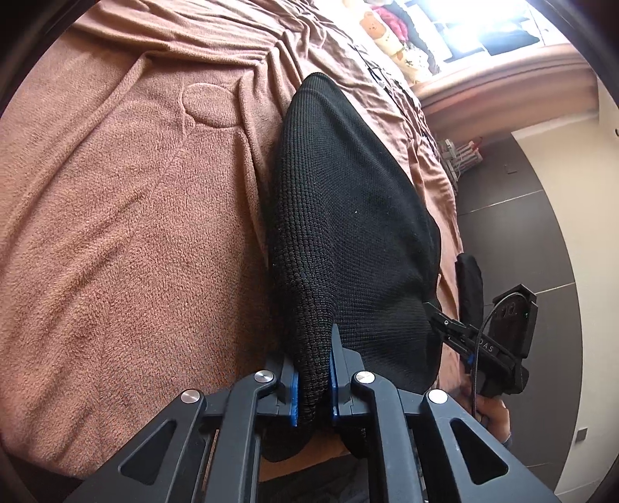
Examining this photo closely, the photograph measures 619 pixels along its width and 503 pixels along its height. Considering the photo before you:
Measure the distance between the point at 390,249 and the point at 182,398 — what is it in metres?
0.184

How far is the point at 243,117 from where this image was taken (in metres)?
0.153

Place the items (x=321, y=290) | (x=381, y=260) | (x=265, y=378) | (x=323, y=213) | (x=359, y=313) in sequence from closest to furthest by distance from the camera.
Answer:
1. (x=265, y=378)
2. (x=321, y=290)
3. (x=323, y=213)
4. (x=359, y=313)
5. (x=381, y=260)

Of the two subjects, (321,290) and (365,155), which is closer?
(321,290)

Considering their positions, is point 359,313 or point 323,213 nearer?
point 323,213

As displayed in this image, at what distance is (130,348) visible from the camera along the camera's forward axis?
3.07 inches

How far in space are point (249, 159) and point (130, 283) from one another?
0.370ft

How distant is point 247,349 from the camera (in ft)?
0.406

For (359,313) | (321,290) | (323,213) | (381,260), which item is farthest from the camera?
(381,260)

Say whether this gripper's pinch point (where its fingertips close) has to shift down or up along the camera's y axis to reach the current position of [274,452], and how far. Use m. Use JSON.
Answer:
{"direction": "down", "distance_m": 0.057}

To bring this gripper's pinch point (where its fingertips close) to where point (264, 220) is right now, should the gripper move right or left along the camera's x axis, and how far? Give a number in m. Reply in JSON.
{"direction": "left", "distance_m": 0.030}

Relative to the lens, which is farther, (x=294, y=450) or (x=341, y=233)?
(x=341, y=233)

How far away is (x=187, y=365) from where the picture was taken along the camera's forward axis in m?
0.097

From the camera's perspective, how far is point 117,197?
3.36 inches

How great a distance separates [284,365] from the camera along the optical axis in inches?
3.45

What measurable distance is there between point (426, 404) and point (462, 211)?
73.86 inches

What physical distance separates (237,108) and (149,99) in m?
0.074

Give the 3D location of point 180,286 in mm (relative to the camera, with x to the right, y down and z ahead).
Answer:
(-64, 10, 105)

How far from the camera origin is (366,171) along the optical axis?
0.201 metres

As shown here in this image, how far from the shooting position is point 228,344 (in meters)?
0.117

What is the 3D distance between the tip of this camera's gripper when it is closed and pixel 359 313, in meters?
0.036

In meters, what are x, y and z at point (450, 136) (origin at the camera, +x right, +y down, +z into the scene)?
(1.085, -1.025, 1.410)

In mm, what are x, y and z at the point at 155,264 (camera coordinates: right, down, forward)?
(-75, -1, 97)

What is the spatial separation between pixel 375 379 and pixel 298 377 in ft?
0.096

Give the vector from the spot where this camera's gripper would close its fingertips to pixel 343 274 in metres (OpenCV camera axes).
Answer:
(0.021, -0.030, 0.015)

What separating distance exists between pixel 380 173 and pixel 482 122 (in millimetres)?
1865

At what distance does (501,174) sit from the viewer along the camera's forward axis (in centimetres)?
129.2
